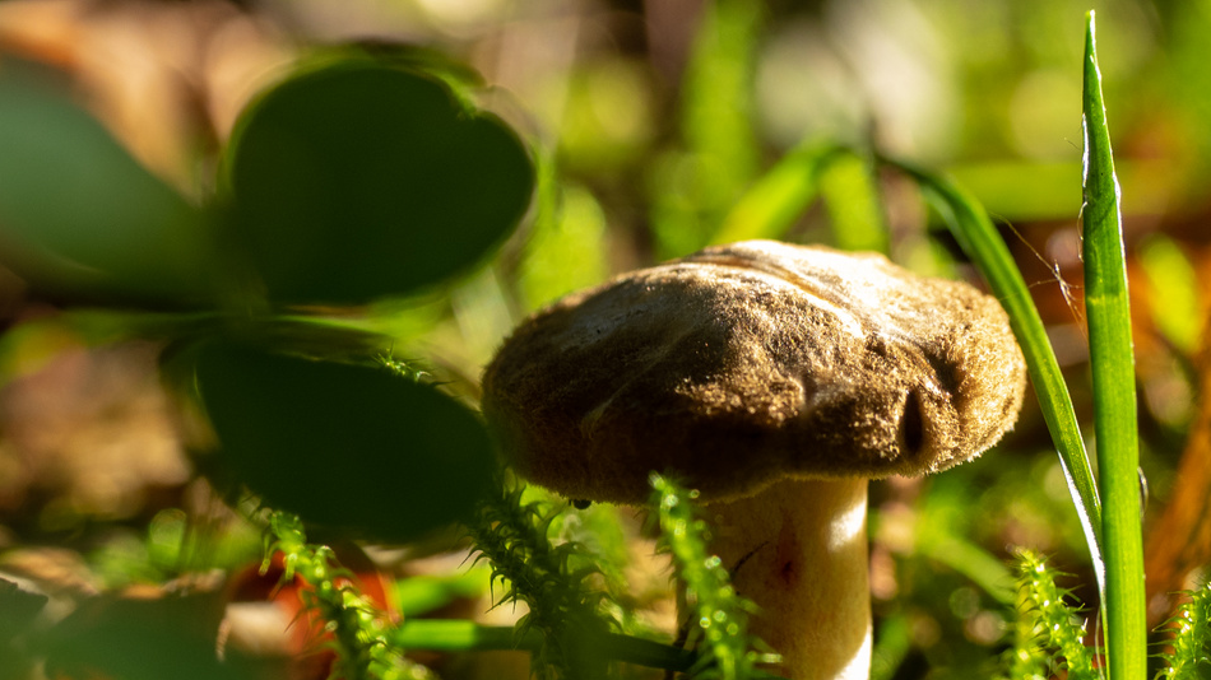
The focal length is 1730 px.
Prompt: Camera distance of the mushroom stem located at 803,591?
A. 14.0 cm
B. 6.7 cm
C. 29.1 cm
Response: A.

Prompt: Camera distance of the mushroom located at 762,418?
A. 2.6 cm
B. 5.6 cm
C. 12.1 cm
D. 26.2 cm
Response: C.

Prompt: Camera distance of the tall green grass blade located at 1117,462?
A. 21.2 cm
B. 37.9 cm
C. 11.8 cm
D. 67.9 cm
Response: C.

Prompt: If you measured straight from the tall green grass blade located at 1117,462 to the mushroom located at 762,418 with a ruler, what would you get?
Response: 2.4 cm

